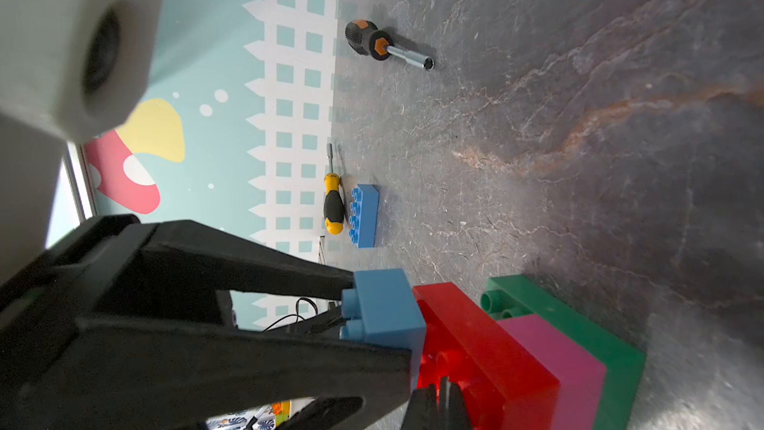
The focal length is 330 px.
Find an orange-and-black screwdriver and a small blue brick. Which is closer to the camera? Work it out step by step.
Orange-and-black screwdriver: at (370, 41), depth ≈ 32.3 cm
Small blue brick: at (380, 307), depth ≈ 11.0 cm
Compare the depths: 11.0 < 32.3
Closer to the camera: small blue brick
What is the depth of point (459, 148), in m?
0.220
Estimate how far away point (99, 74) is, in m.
0.066
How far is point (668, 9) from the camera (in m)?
0.103
